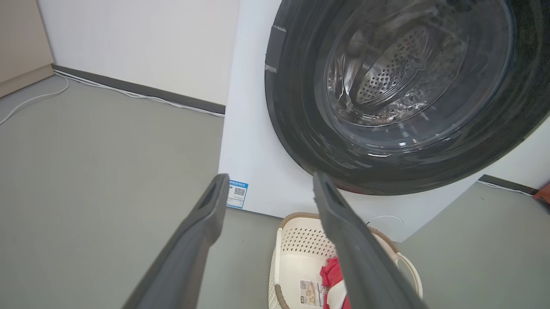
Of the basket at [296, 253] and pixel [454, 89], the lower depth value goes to pixel [454, 89].
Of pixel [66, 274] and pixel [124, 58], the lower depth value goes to pixel [66, 274].
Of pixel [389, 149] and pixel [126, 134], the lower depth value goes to pixel [389, 149].
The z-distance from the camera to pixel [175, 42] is 86.4cm.
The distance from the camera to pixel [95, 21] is 82.7cm.
